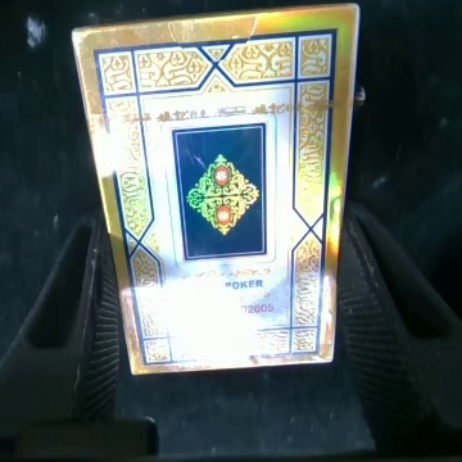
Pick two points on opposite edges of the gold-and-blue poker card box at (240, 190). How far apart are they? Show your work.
Physical size ≈ 6.1 cm
Edge pixels: (103, 202), (344, 182)
Apparent size = √((344 - 103)² + (202 - 182)²) = 242 px
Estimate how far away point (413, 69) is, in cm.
10.4
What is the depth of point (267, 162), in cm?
10.1
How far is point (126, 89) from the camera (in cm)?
9.5
